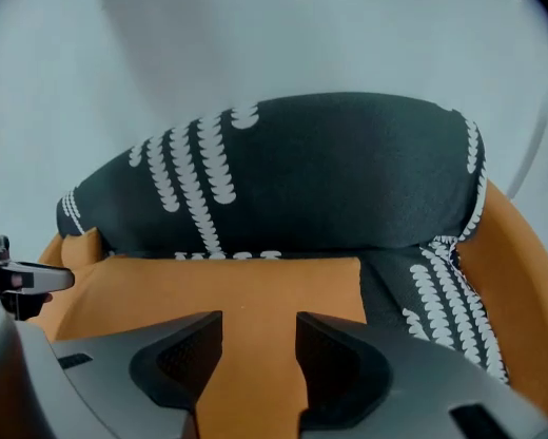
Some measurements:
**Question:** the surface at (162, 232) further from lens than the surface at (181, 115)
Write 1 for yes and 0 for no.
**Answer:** 1

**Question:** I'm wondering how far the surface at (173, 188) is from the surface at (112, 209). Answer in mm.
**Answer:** 256 millimetres

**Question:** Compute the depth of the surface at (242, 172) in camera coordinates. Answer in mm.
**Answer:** 262 millimetres

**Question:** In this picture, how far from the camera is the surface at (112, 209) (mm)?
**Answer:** 323 millimetres

